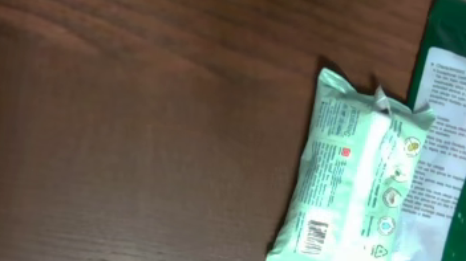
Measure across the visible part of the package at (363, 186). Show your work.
Physical size ≈ 7.2 cm
Edge pixels: (300, 168), (405, 198)
Size in pixels = √((405 - 300)² + (198 - 168)²) = 109 px
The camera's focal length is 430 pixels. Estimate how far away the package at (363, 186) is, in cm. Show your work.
Depth = focal length × physical size / size in pixels = 430 × 7.2 / 109 = 28.4 cm
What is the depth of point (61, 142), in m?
0.261
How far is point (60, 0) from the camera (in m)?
0.254
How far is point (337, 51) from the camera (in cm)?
29.4
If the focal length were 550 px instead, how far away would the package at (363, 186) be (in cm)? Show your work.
Depth = focal length × physical size / size in pixels = 550 × 7.2 / 109 = 36.3 cm
